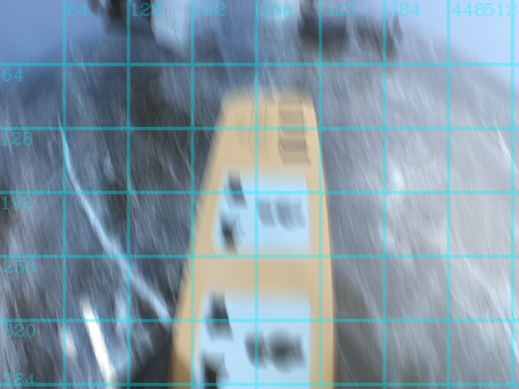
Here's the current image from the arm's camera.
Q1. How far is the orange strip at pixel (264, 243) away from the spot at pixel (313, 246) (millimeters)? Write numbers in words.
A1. Seventeen millimetres.

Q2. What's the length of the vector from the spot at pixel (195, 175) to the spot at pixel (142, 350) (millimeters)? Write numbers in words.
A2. One hundred five millimetres.

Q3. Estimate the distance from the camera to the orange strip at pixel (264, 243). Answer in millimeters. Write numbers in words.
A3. Ninety-four millimetres.

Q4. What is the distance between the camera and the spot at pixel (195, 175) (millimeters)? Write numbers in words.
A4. One hundred fifty-eight millimetres.

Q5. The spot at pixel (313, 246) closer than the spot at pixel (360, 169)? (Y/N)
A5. Y.

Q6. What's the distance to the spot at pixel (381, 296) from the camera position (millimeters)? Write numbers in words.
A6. One hundred nine millimetres.

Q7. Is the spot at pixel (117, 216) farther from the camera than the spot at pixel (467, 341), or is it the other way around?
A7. The spot at pixel (117, 216).

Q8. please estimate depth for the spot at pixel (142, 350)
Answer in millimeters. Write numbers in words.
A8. Seventy millimetres.

